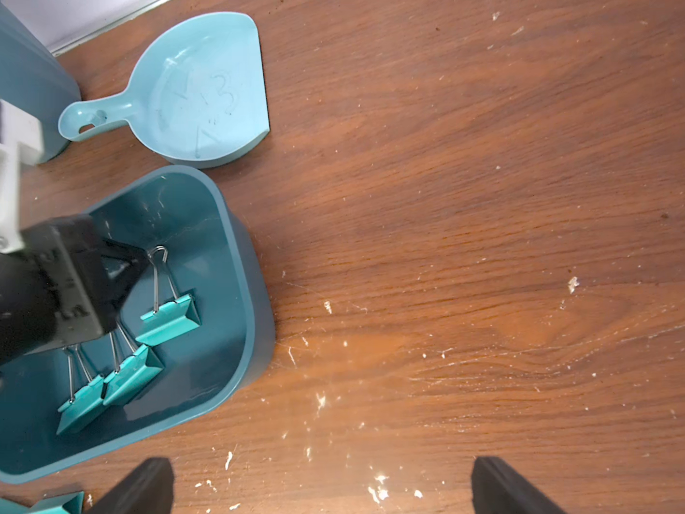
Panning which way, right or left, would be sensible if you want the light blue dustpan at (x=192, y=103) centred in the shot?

left

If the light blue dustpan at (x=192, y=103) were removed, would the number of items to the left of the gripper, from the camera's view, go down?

yes

